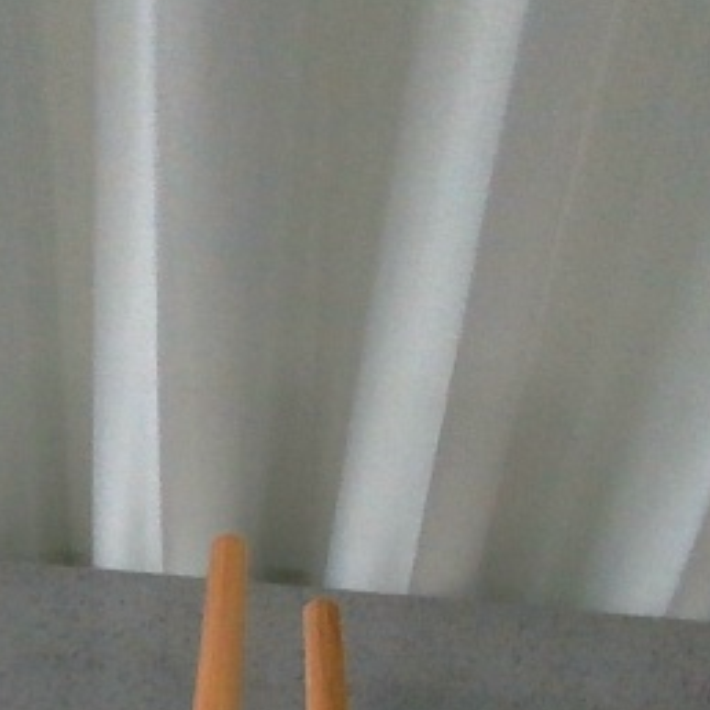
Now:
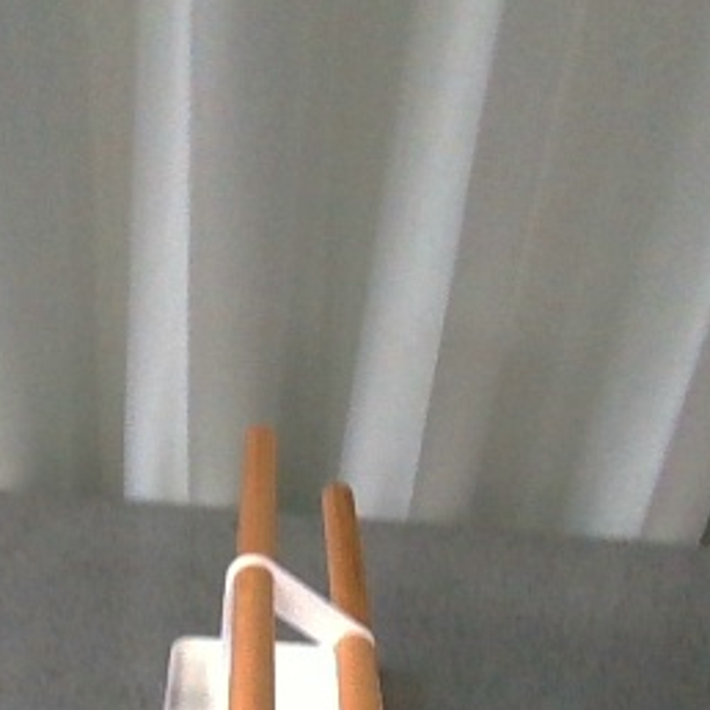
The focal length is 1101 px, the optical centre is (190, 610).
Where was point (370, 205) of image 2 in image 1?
[366, 249]
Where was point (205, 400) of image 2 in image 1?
[179, 464]
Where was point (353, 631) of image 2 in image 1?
out of view
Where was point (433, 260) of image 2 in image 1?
[438, 314]
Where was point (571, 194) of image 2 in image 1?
[597, 238]
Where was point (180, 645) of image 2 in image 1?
out of view
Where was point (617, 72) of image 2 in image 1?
[655, 102]
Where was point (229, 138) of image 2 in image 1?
[203, 177]
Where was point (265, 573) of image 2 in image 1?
out of view
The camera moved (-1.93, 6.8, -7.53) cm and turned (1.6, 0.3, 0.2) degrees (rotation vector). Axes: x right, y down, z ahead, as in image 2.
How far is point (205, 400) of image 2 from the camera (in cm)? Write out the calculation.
Same point in image 1: (179, 464)
Lens distortion: small
Without the rotation = (179, 464) rotated by (-1.6, -0.3, -0.2) degrees = (173, 495)
Parallax in y = 495 − 400 = 95 px
Pixels from centre = 495 − 610 = -115 px
Depth = (focal length × move down − pixels from centre × move ahead) ÷ parallax = (1101 × 6.8 − (-115) × (-7.53)) ÷ 95 = (7486.8 − 865.95) ÷ 95 = 6620.85 ÷ 95 = 69.7 cm
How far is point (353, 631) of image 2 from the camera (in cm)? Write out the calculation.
Same point in image 1: out of view, so can't triangulate
Depth ≈ 41.6 cm
